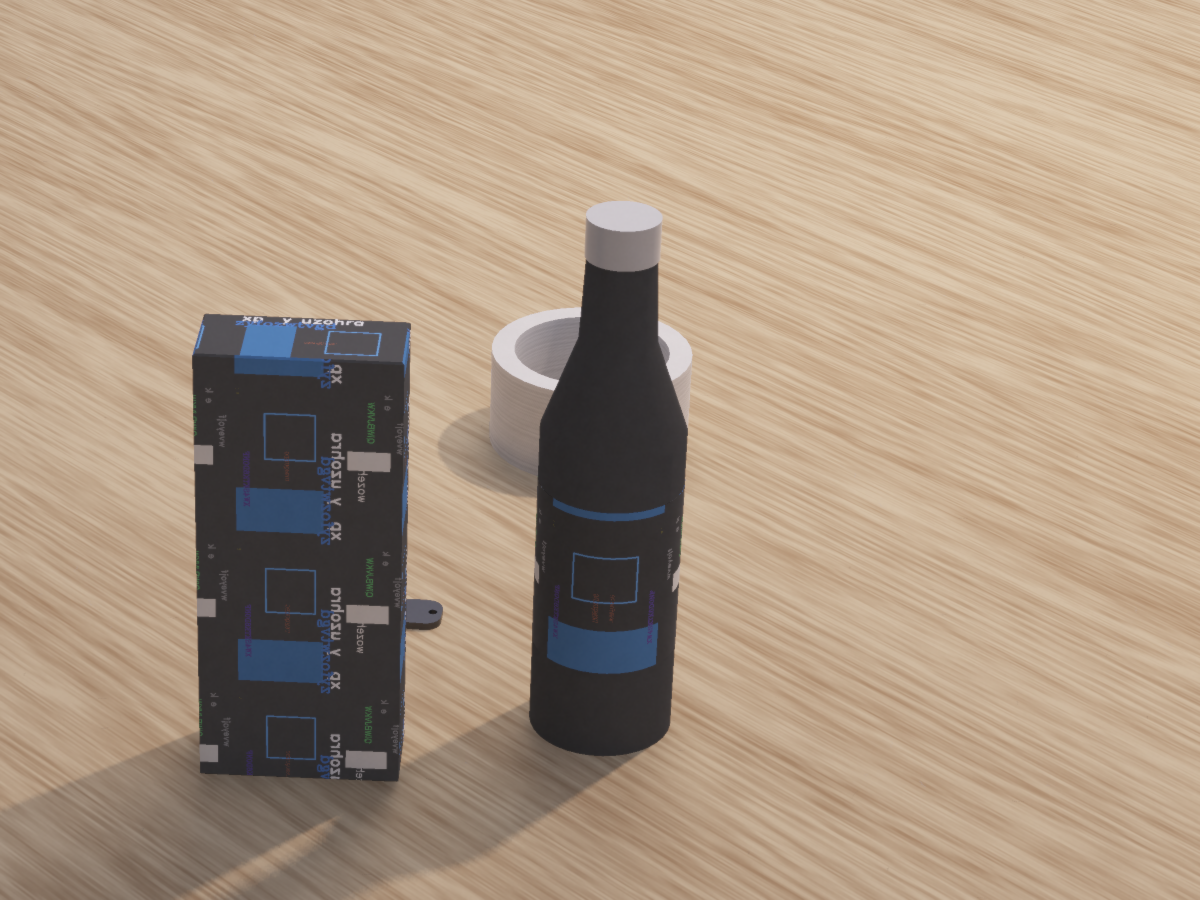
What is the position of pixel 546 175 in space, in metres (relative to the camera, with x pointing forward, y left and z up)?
(1.882, 0.031, 0.161)

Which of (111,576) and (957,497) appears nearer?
(111,576)

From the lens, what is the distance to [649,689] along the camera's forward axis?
1.328 meters

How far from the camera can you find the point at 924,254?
1.803m

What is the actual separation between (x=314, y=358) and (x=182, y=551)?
0.274 meters

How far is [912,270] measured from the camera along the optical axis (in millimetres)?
1783

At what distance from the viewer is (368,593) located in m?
1.269

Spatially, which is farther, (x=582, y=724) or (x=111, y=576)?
(x=111, y=576)

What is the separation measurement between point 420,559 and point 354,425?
0.810ft

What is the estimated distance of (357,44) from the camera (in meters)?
2.060

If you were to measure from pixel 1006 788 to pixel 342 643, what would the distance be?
0.922 ft

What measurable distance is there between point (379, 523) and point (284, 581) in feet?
0.153

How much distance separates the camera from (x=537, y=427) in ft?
5.049

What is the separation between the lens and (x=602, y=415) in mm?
1269

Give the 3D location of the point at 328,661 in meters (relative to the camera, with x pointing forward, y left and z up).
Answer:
(1.284, 0.108, -0.084)

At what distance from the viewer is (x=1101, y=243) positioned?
1827 millimetres

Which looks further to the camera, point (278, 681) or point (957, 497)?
point (957, 497)
